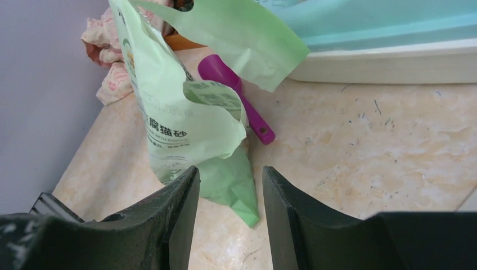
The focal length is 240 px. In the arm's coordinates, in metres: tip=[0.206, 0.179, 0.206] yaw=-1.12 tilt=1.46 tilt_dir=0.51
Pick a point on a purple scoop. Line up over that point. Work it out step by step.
Purple scoop: pixel (214, 70)
Spot straight below the gripper: (314, 231)
Gap right in the picture ≈ -0.127 m
Gap up in the picture ≈ 0.298 m
Picture right, in the arm's axes = (cos(yaw), sin(yaw)) = (cos(-1.12), sin(-1.12)) = (0.436, -0.900)
Picture up, in the arm's axes = (-sin(yaw), cos(yaw)) = (0.900, 0.436)
Move = gap right × picture right + gap up × picture up = -0.127 × (0.436, -0.900) + 0.298 × (0.900, 0.436) = (0.213, 0.244) m
Target = tip + move = (0.206, 0.179) + (0.213, 0.244) = (0.419, 0.423) m
Length of the move = √(0.213² + 0.244²) = 0.324 m
Lined up before moving (within 0.02 m)? 0.324 ≥ 0.02, so no
